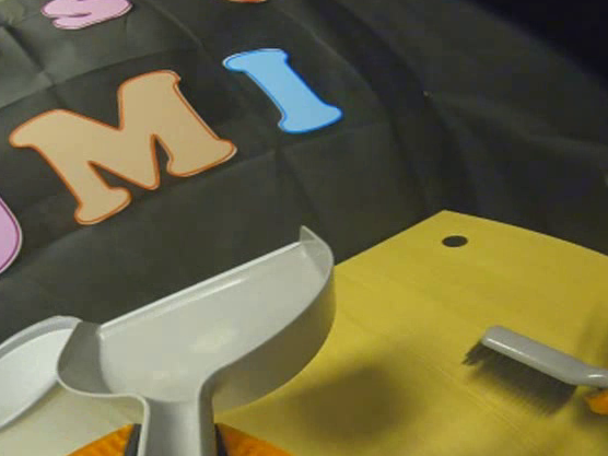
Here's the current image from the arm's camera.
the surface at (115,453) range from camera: 7 cm.
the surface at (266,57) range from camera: 61 cm.
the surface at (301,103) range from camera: 67 cm.
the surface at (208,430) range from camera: 9 cm.
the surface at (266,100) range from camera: 64 cm.
